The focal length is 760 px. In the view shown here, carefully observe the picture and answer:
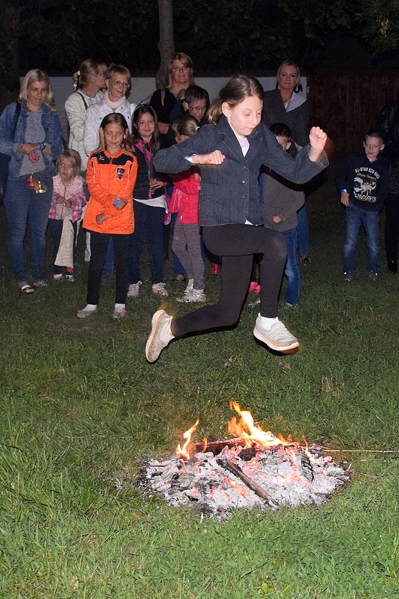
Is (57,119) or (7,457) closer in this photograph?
(7,457)

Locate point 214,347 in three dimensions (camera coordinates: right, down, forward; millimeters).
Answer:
(133, 423, 6672)

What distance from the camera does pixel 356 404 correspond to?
543 cm

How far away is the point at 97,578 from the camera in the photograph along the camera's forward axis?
3600mm

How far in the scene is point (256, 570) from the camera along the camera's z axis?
3639mm

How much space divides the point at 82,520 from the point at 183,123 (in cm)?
481

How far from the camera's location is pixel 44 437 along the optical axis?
490cm

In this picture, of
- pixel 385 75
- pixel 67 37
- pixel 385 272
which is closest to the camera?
pixel 385 272

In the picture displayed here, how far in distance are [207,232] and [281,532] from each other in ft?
6.46

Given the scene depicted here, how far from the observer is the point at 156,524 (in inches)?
158

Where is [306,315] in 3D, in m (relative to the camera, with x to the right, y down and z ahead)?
(1.06, 0.16, 7.52)

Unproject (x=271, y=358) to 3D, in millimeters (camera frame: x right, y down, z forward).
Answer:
(602, 492, 6379)

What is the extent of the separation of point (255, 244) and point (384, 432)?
58.9 inches

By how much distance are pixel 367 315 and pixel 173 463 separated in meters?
3.55

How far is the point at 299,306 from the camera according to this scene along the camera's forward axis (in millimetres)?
7809

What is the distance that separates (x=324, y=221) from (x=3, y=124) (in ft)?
24.2

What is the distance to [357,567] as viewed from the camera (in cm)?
364

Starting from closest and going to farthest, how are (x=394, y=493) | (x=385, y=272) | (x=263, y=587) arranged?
(x=263, y=587), (x=394, y=493), (x=385, y=272)

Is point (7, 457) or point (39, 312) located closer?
point (7, 457)

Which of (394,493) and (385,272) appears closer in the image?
(394,493)

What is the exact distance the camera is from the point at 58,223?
9266mm

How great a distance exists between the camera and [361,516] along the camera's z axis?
4047 millimetres

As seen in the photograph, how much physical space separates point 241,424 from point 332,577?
1674 millimetres
